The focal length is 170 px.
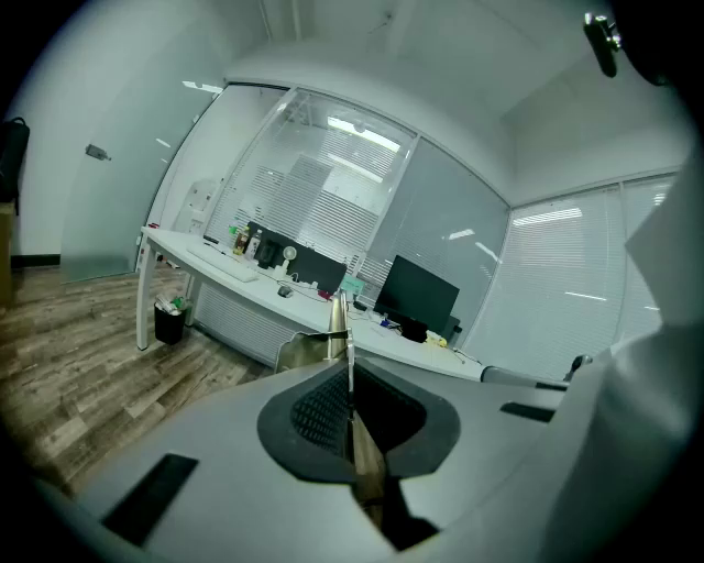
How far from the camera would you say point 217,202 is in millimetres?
1049

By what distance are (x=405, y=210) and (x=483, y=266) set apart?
935 mm

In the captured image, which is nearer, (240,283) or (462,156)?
(240,283)

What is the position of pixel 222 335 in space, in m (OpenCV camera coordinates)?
(-1.076, 0.471, 1.148)

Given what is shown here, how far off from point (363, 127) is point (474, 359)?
7.414 feet

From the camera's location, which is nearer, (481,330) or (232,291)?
(232,291)

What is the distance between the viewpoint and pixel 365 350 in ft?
2.085

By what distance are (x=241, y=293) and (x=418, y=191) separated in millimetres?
1408

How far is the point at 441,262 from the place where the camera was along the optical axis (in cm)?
128.6

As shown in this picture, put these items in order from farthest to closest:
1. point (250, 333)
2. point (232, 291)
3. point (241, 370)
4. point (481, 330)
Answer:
1. point (481, 330)
2. point (250, 333)
3. point (241, 370)
4. point (232, 291)

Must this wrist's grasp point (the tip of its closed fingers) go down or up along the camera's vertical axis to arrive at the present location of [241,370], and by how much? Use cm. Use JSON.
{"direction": "down", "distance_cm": 62.2}

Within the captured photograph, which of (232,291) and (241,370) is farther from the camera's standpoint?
(241,370)

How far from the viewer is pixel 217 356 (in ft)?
3.257

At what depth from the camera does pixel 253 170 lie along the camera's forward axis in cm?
109.3

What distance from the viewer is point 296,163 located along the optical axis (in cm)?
113.2

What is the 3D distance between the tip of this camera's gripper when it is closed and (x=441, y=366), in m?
0.845

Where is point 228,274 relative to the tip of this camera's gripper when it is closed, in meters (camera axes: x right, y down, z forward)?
(-0.538, -0.077, 0.510)

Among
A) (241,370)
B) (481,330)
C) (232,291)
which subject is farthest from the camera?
(481,330)

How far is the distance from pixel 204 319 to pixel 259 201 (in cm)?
108.9

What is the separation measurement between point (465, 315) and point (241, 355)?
1.998 metres

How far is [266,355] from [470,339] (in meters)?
1.848

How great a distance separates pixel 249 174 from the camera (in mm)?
1090

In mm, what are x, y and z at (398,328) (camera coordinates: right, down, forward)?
(330, 340, 1114)

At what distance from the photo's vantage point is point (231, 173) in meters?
1.031

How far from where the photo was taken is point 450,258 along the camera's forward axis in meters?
1.292

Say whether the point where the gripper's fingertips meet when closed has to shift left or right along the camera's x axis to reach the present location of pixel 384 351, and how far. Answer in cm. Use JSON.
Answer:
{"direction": "right", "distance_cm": 12.7}

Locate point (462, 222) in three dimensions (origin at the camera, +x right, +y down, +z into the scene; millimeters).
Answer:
(990, -511, 1279)
